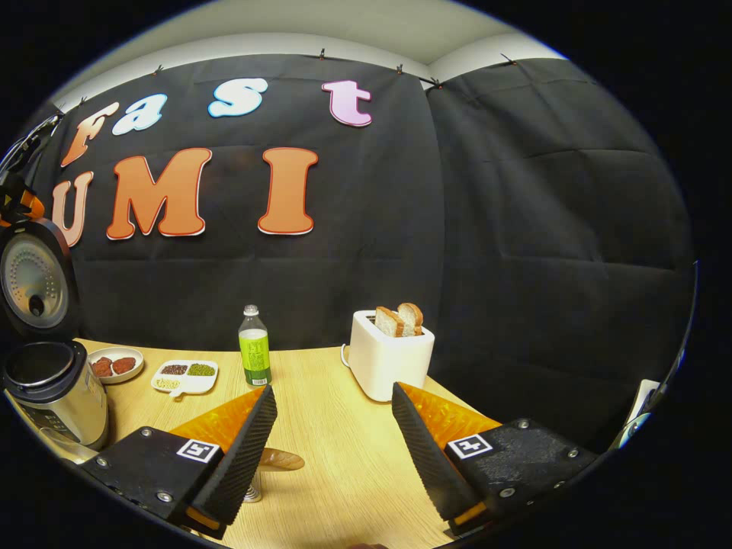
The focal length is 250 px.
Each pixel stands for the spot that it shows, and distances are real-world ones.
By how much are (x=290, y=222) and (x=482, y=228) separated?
60.0 centimetres

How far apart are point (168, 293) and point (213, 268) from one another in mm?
165

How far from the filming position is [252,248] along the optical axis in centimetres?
59.7

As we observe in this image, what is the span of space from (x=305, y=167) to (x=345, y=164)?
12.3 centimetres

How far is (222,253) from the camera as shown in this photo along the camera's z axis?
0.566m

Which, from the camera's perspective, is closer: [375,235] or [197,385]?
[197,385]

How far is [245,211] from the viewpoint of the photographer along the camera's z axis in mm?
577

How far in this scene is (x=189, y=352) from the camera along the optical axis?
20.83 inches

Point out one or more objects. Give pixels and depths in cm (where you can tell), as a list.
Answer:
- white toaster [390,352]: 37.8 cm
- rice cooker [57,393]
- chopstick holder [252,492]
- wooden spoon [278,460]
- table [328,450]: 27.2 cm
- green bottle [254,347]: 42.6 cm

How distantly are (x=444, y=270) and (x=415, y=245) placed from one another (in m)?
0.158

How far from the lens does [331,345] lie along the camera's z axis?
28.21 inches

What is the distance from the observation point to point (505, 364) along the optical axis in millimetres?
652

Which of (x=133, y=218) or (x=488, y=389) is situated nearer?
(x=133, y=218)

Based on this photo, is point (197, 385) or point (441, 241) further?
point (441, 241)

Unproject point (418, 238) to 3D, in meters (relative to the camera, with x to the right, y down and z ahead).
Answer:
(0.177, -0.134, 0.791)

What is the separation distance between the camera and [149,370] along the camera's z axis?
14.89 inches

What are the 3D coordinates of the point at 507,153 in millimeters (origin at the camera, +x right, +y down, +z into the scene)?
(505, -463, 642)

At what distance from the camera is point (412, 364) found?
1.277ft
